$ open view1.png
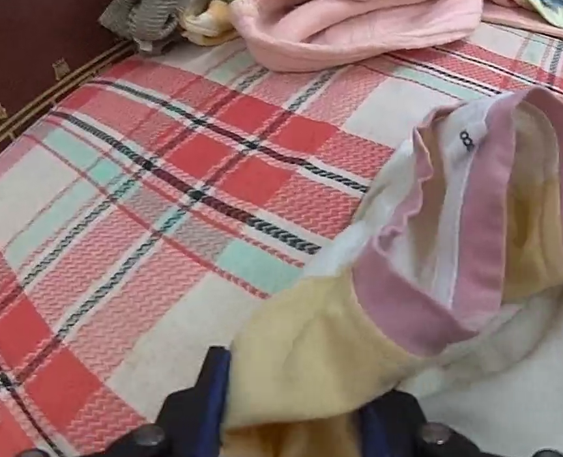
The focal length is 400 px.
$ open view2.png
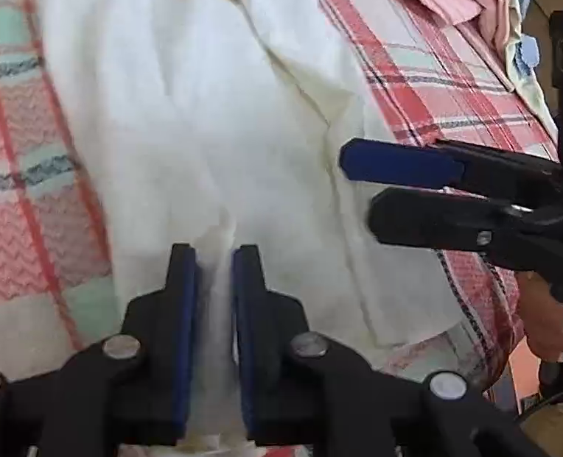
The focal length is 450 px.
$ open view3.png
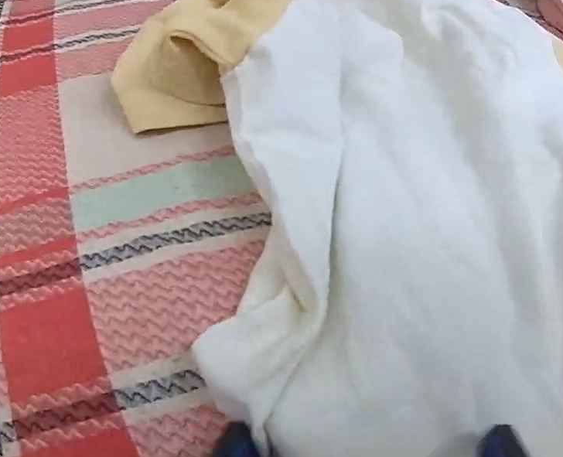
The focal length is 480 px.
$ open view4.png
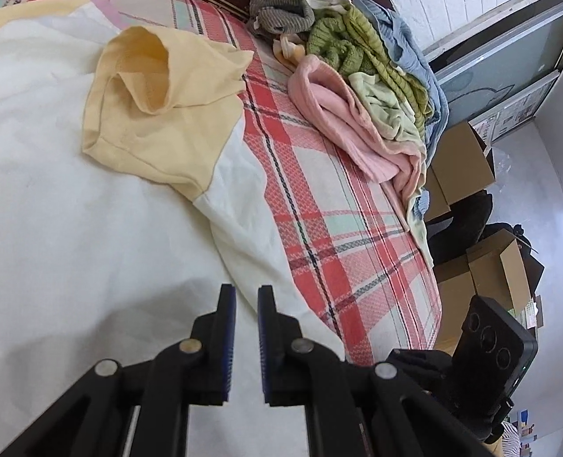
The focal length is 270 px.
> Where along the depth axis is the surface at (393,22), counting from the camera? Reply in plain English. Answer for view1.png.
The surface at (393,22) sits about 11.6 inches away.
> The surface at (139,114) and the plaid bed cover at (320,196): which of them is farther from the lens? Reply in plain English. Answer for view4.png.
The plaid bed cover at (320,196) is farther.
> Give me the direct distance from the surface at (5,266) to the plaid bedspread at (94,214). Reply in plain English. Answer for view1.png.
The distance is about 2.7 inches.
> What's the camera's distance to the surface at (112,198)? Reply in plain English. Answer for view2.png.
The surface at (112,198) sits about 5.6 inches away.
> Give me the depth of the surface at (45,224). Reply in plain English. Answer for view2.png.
I'd say 5.3 inches.
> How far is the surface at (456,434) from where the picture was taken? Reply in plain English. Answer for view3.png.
It's 4.7 inches away.
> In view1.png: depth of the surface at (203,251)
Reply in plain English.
Roughly 7.8 inches.
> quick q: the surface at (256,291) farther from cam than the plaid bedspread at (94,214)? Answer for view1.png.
No
